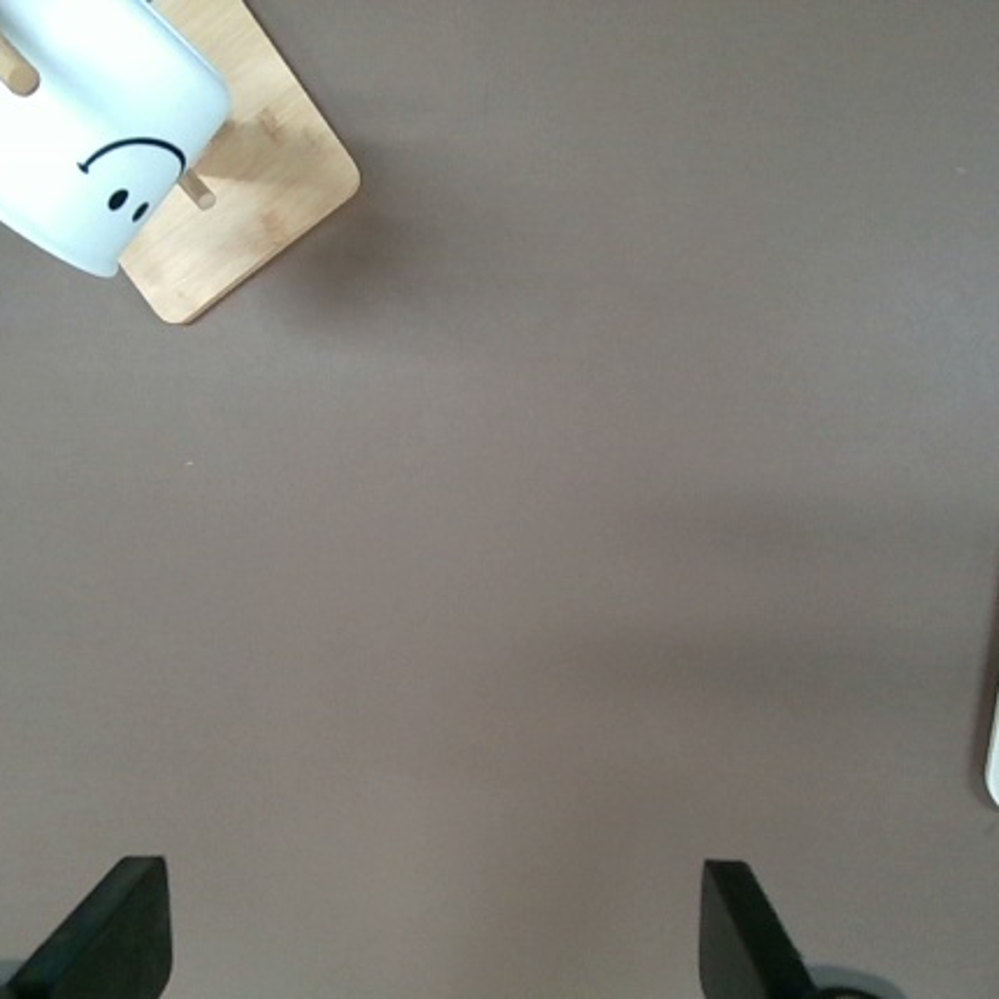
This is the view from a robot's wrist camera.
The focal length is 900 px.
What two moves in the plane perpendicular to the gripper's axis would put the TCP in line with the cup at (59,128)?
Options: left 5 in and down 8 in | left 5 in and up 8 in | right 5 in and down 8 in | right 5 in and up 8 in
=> left 5 in and up 8 in
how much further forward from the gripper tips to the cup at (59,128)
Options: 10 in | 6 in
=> 6 in
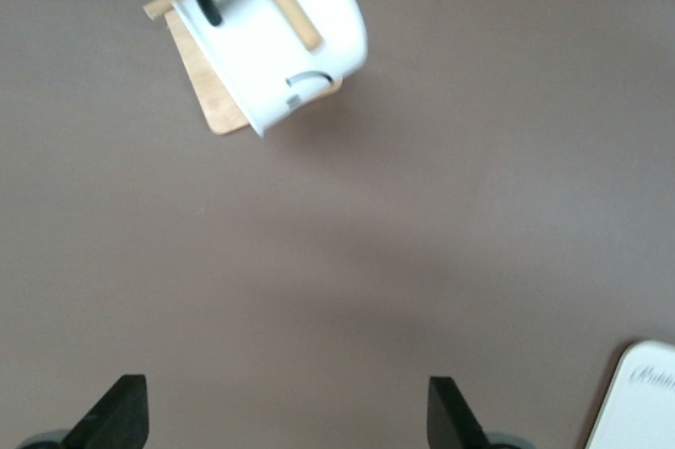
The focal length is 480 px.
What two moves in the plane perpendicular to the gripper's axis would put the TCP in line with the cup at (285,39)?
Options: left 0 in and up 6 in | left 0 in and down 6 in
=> left 0 in and up 6 in
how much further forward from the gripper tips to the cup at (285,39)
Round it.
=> 4 in
